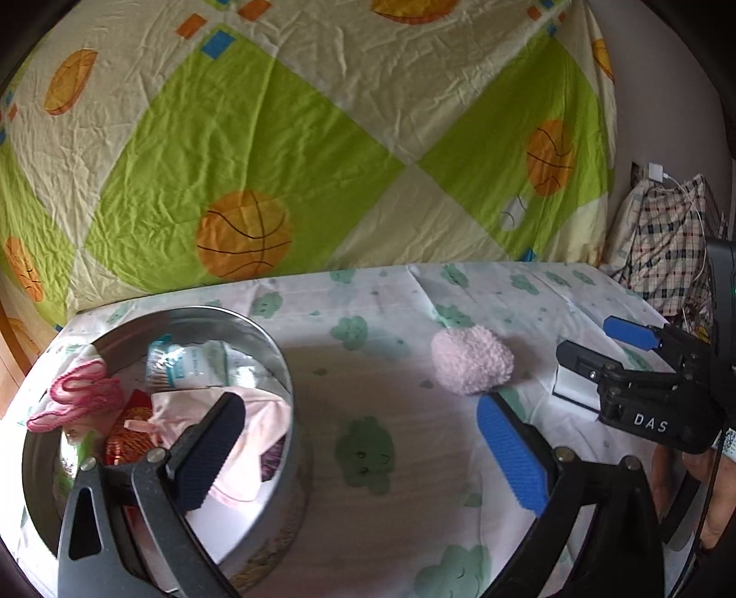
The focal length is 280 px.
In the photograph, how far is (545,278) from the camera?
16.78 inches

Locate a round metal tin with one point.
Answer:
(276, 368)

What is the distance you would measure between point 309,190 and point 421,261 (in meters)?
0.228

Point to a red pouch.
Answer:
[129, 433]

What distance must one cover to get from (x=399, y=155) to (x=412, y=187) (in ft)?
0.190

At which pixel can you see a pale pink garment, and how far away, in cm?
(258,433), 15.2 cm

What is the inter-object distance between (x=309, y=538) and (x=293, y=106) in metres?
0.432

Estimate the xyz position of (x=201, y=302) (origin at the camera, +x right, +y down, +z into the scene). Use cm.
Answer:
(-24.3, -1.9, 38.4)

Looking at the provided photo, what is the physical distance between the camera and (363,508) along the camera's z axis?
153 mm

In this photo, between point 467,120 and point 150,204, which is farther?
point 467,120

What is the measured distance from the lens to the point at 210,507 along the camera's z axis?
0.139m

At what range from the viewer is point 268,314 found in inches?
13.98

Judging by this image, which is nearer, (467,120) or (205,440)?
(205,440)

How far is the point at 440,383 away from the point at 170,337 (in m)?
0.274

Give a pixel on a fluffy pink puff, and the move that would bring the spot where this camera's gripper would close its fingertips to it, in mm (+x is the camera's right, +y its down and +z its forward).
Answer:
(472, 359), offset (95, 3, 92)

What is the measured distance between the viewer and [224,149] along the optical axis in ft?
0.947

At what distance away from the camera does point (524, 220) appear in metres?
0.445

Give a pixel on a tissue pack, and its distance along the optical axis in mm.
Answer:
(193, 364), 192 mm

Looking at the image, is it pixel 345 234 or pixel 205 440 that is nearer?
pixel 205 440

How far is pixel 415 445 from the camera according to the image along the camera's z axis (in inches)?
7.62

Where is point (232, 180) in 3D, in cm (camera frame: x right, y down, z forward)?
(-16.9, -17.8, 31.5)

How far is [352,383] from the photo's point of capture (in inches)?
9.93
